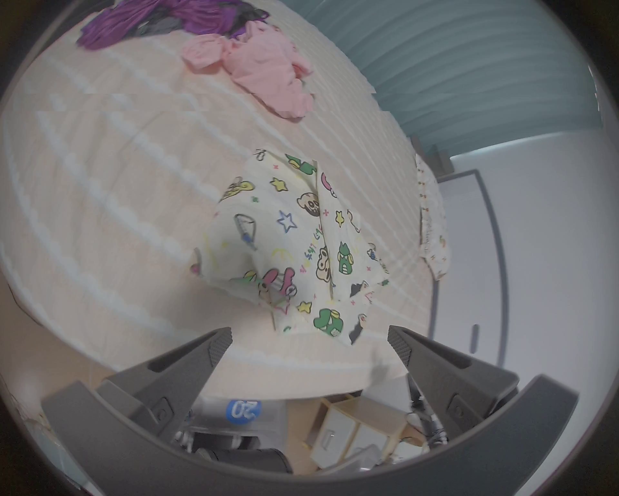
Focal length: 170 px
Question: How much farther from the camera is the surface at (300, 360) than the surface at (183, 205)? (Unit: millimeters) Answer in JSON.
Answer: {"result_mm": 72}

Question: How much farther from the camera is the surface at (351, 263) than the surface at (156, 222)? (Unit: millimeters) Answer in JSON.
Answer: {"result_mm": 114}

Question: Is the gap between the camera and the surface at (286, 288) smaller than 230 millimeters? Answer in JSON.
Answer: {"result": true}

Question: Find the depth of the surface at (167, 341). (Unit: millimeters) Answer in JSON.
Answer: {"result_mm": 125}

